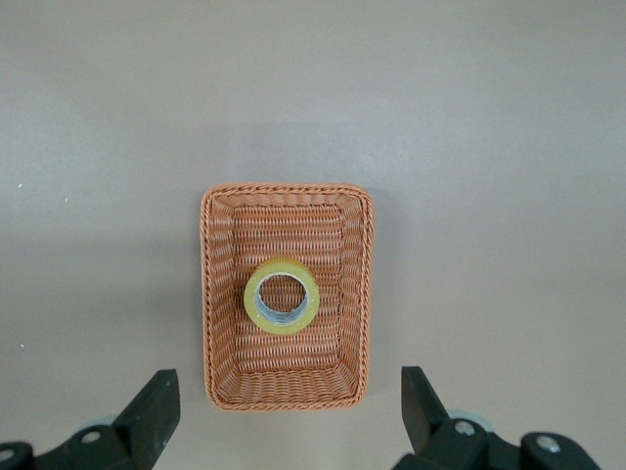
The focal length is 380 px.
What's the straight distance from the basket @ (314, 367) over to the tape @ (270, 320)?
Approx. 12.4 cm.

